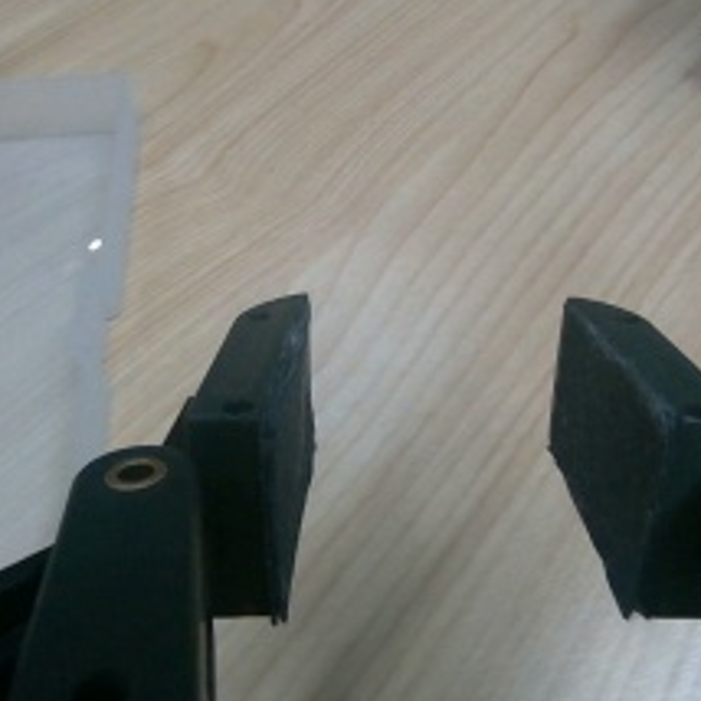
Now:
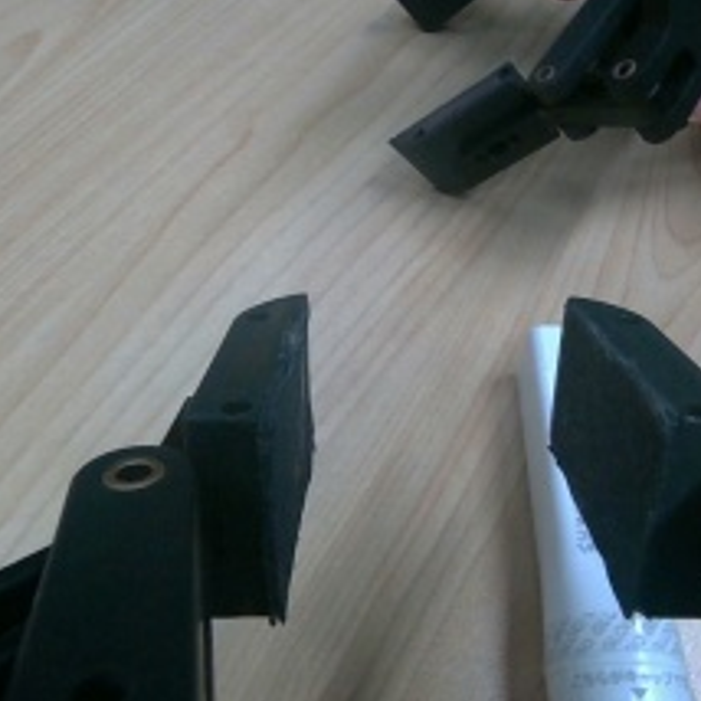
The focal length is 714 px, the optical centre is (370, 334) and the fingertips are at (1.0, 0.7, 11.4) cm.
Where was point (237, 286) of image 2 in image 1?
[592, 142]
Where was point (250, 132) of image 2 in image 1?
[577, 29]
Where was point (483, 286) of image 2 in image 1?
out of view
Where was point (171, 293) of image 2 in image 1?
[539, 141]
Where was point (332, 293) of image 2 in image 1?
[673, 152]
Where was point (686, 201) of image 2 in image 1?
out of view
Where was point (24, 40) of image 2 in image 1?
out of view
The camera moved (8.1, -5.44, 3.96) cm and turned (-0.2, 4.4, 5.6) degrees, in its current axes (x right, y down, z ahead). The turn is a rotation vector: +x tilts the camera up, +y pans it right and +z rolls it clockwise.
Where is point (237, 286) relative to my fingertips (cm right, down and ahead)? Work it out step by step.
In image 1: (592, 142)
Lens distortion: small
Without the rotation = (592, 142) rotated by (0.2, -4.4, -5.6) degrees = (514, 125)
Shift in x = 514 - 237 = 277 px
Pixels from centre = 514 - 370 = 144 px
Depth = (focal length * move right - pixels from centre * move ahead) / shift = (714 * 8.1 - 144 * 3.96) / 277 = (5783.4 - 570.24) / 277 = 5213.16 / 277 = 18.8 cm
Right of the camera = (x - centre x) * depth / focal length = (237 - 370) * 18.8 / 714 = -3.5 cm
Down from the camera = (y - centre y) * depth / focal length = (286 - 334) * 18.8 / 714 = -1.3 cm
From the fingertips = (right, down, depth) - fingertips = (-3.5, -1.3, 18.8) - (1.0, 0.7, 11.4) = (-4.5, -2.0, 7.4) cm
If I closed now, would that point be between the fingertips? no
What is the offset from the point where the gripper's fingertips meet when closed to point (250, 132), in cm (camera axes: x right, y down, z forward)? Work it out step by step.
In image 1: (577, 29)
Lens distortion: small
Without the rotation = (577, 29) rotated by (0.2, -4.4, -5.6) degrees = (489, 16)
Shift in x = 489 - 250 = 239 px
Pixels from centre = 489 - 370 = 119 px
Depth = (focal length * move right - pixels from centre * move ahead) / shift = (714 * 8.1 - 119 * 3.96) / 239 = (5783.4 - 471.24) / 239 = 5312.16 / 239 = 22.2 cm
Right of the camera = (x - centre x) * depth / focal length = (250 - 370) * 22.2 / 714 = -3.7 cm
Down from the camera = (y - centre y) * depth / focal length = (132 - 334) * 22.2 / 714 = -6.3 cm
From the fingertips = (right, down, depth) - fingertips = (-3.7, -6.3, 22.2) - (1.0, 0.7, 11.4) = (-4.7, -7.0, 10.8) cm
If I closed now, would that point be between the fingertips? no
